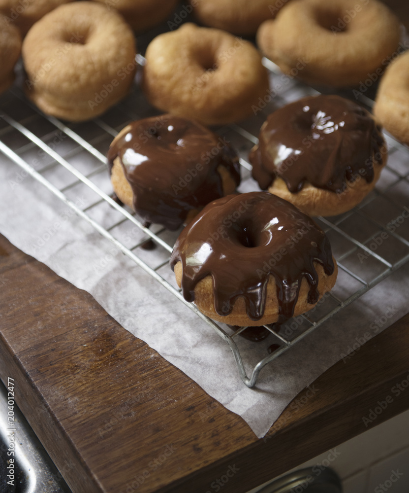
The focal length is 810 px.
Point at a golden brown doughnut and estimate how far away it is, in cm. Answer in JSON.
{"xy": [253, 260], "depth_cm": 40.3}
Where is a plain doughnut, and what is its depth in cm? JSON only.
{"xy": [204, 75], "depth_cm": 52.0}
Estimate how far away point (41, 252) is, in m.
0.471
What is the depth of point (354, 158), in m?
0.459
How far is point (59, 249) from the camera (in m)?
0.474
